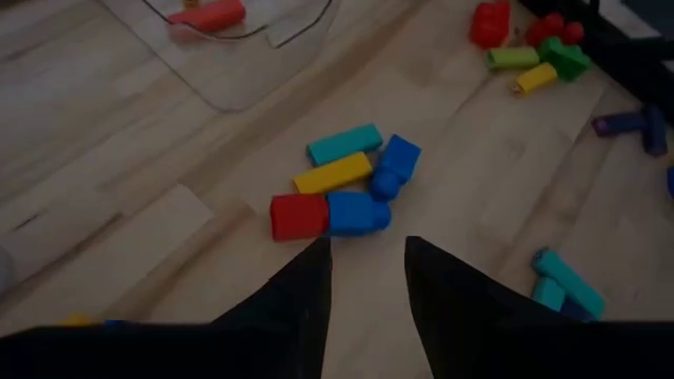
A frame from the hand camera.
Should the gripper move to the right or to the left in order to pull away from the chunky green block at x=333, y=147?
right
where is the chunky green block at x=333, y=147 relative to the yellow block at x=340, y=173 in camera left/right, up/down, forward/back terms? (Unit: meters)
left 0.007 metres; up 0.025 metres; forward 0.010 metres
Say left or right: where is the gripper relative to the red block at x=298, y=211 in the picture?
right
